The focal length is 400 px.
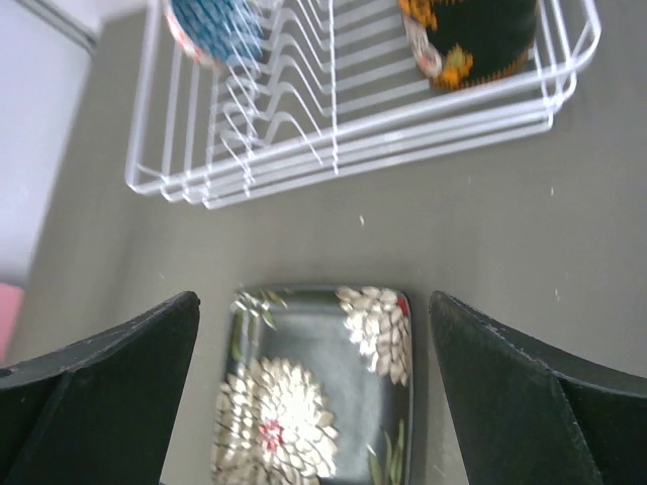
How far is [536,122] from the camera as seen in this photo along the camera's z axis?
0.34 metres

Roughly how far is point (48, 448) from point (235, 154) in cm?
46.2

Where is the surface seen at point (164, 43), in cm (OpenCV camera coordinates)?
(-25.8, -32.8, 63.7)

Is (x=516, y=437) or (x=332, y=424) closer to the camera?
(x=516, y=437)

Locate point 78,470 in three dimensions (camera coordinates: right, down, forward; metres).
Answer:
(-0.047, 0.043, 0.075)

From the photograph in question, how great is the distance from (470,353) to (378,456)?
0.26 metres

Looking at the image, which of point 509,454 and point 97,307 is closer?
point 509,454

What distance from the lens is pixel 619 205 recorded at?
30.2cm

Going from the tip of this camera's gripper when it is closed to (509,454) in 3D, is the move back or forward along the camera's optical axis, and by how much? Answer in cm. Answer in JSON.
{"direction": "back", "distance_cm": 6.1}

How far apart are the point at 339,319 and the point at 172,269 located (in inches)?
9.74

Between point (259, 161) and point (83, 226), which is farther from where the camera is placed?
point (83, 226)

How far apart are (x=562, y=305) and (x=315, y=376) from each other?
0.22m

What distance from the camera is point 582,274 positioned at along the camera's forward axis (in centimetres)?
30.2

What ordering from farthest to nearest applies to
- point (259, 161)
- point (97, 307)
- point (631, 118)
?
point (97, 307) → point (259, 161) → point (631, 118)

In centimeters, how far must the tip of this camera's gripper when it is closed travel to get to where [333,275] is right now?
25.0

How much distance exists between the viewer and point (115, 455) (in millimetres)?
89

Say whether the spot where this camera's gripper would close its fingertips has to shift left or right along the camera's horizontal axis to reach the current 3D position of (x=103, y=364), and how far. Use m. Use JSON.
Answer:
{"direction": "left", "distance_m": 0.043}

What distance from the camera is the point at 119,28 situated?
0.72 m

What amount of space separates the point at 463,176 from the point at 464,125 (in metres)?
0.05

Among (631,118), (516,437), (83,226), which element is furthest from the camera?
(83,226)

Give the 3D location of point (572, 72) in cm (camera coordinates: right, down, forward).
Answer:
(21.2, -14.8, 33.3)

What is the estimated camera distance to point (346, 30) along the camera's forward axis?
0.46m

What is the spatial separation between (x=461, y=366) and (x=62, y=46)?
948 mm

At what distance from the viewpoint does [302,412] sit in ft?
1.21

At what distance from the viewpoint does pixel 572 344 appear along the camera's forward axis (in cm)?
29.4

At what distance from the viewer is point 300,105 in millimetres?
467

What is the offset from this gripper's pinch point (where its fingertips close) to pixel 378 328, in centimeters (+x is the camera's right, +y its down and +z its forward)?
(5.2, 5.3, 20.0)
